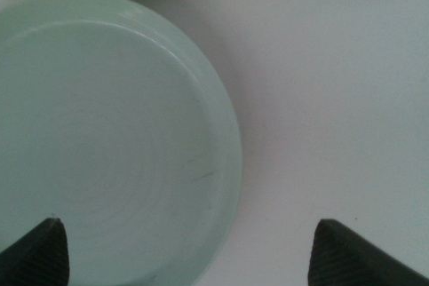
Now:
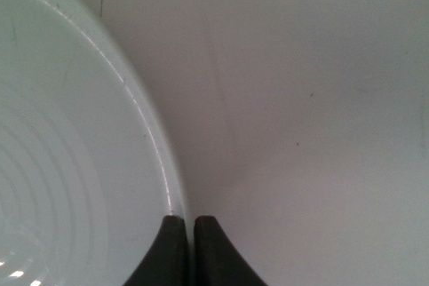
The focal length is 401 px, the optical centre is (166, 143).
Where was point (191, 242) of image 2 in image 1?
on the gripper
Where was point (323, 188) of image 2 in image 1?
out of view
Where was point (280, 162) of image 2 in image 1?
out of view
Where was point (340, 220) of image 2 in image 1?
out of view
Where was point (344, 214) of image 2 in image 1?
out of view
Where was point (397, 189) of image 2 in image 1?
out of view
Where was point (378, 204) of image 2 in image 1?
out of view
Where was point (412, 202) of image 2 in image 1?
out of view
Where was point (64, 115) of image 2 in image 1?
out of view
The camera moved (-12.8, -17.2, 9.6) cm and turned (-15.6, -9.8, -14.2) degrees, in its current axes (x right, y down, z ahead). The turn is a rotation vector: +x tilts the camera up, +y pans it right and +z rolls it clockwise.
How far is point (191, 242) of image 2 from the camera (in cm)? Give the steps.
In image 1: it moves with the camera, so can't triangulate
Estimated depth ≈ 11.5 cm
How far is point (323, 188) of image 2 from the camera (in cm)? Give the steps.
In image 1: out of view, so can't triangulate
Estimated depth ≈ 13.5 cm
